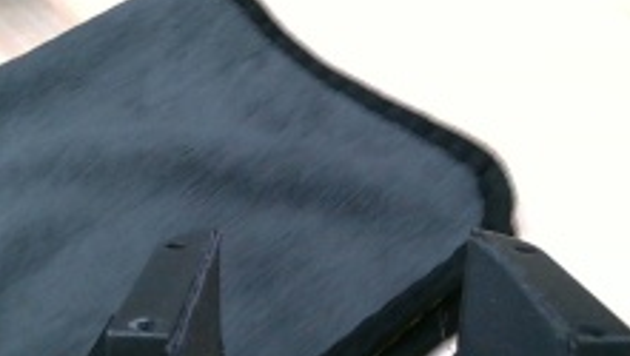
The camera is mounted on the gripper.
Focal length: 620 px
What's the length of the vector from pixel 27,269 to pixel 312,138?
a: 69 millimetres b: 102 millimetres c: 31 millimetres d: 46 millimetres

b

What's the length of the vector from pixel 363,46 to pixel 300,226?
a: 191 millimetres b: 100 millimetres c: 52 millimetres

b

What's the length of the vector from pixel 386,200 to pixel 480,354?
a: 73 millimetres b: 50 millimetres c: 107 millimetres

c

